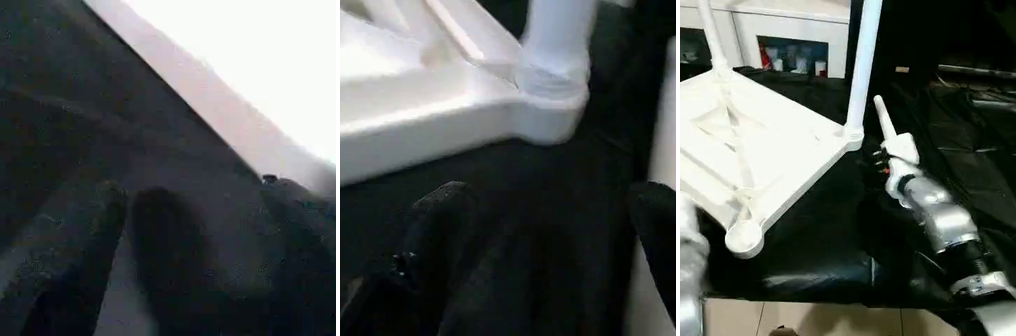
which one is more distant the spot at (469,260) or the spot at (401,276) The spot at (469,260)
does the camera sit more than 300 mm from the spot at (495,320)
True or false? False
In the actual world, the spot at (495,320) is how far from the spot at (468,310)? 16 mm
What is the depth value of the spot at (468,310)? 155 mm
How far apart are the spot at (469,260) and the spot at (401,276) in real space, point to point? 117 mm
